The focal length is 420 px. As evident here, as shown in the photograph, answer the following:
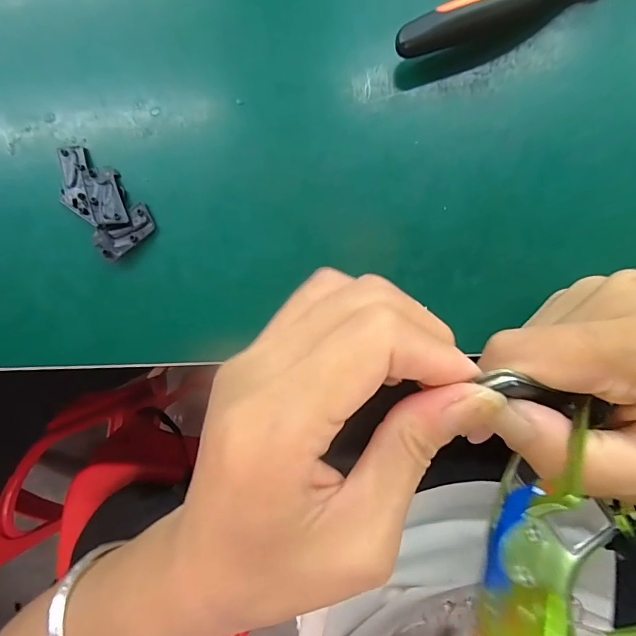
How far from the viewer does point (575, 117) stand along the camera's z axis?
0.197 metres

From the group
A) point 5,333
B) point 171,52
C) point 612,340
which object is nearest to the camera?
point 612,340

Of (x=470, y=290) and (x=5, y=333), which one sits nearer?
(x=470, y=290)

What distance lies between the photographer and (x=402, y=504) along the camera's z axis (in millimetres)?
118

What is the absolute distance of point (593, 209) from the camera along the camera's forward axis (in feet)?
0.643

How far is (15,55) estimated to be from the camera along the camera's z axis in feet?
0.756

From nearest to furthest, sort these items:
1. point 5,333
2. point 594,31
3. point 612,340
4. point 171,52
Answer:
point 612,340
point 594,31
point 171,52
point 5,333

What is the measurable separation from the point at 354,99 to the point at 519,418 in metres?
0.171

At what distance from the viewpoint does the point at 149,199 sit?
8.91 inches

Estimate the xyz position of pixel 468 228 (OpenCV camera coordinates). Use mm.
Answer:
(75, -44, 207)

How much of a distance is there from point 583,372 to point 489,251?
0.097 meters

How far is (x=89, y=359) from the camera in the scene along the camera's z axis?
0.240 m

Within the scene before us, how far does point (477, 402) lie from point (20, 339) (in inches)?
10.01

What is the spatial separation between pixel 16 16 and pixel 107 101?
7.2 cm

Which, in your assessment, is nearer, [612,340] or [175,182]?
[612,340]

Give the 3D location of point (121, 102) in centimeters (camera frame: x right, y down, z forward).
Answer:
(-10.6, -11.7, 22.5)

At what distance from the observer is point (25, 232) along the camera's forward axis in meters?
0.239

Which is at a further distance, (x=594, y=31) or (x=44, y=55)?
(x=44, y=55)

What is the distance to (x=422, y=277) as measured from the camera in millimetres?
211

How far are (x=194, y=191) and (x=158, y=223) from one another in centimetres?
2.6

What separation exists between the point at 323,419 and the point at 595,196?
0.179 m

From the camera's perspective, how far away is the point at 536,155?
0.201m

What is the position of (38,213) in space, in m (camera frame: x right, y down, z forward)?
(-0.158, -0.059, 0.236)
